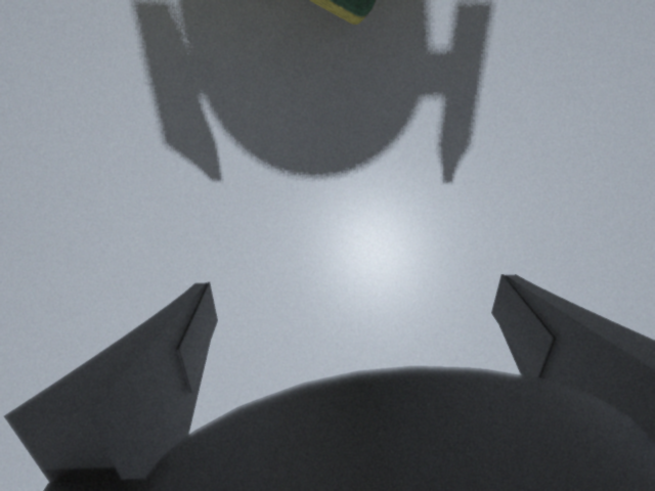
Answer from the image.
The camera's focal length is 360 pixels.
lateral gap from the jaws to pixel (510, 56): 0.056 meters to the right
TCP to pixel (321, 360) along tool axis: 0.050 meters
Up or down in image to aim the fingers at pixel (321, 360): down
